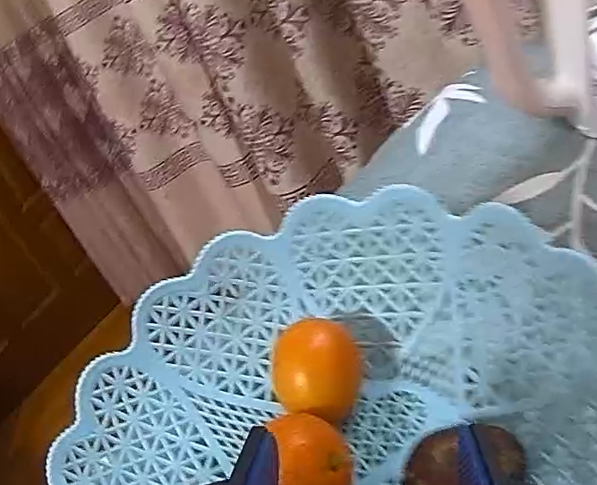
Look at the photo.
camera depth of the surface at [72, 88] ... 1.245 m
camera depth of the surface at [443, 112] ... 0.359 m
camera depth of the surface at [553, 364] ... 0.165 m
